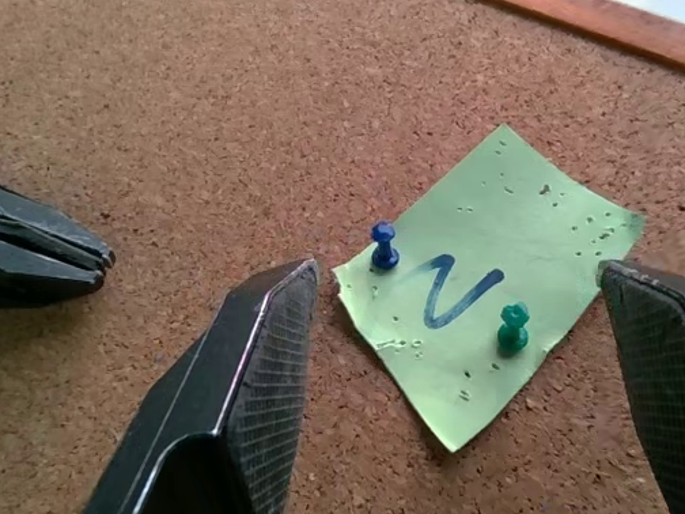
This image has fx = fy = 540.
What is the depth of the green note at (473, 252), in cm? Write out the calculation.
Real size ≈ 5.5 cm
Edges: (423, 194), (555, 346)
Size in pixels = sqrt((555 - 423)^2 + (346 - 194)^2) = 201 px
Depth = focal length * real size / size in pixels = 540 * 5.5 / 201 = 14.8 cm
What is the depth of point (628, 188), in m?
0.147
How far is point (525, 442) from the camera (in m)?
0.118
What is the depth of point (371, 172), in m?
0.159
